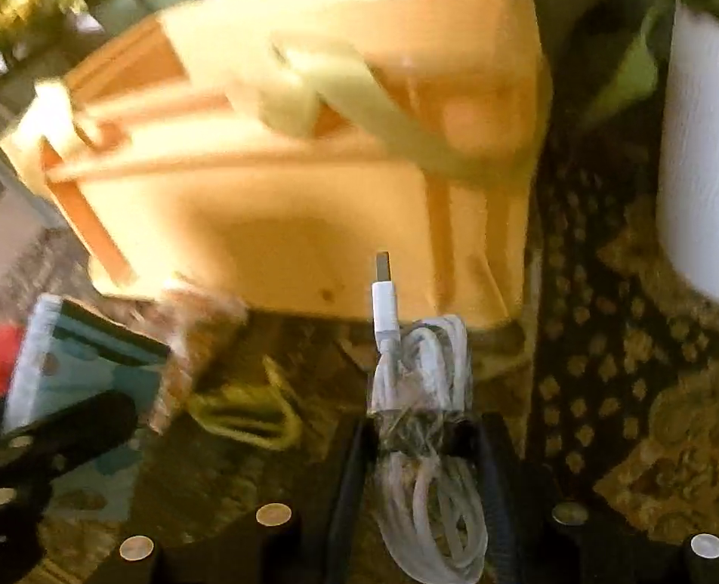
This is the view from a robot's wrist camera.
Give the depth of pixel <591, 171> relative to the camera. Somewhere near 29.7 centimetres.
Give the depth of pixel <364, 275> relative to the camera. Somewhere near 24.0 centimetres.
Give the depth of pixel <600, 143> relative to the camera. Somewhere near 30.3 centimetres.
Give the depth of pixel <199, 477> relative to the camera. Somewhere near 21.2 centimetres.
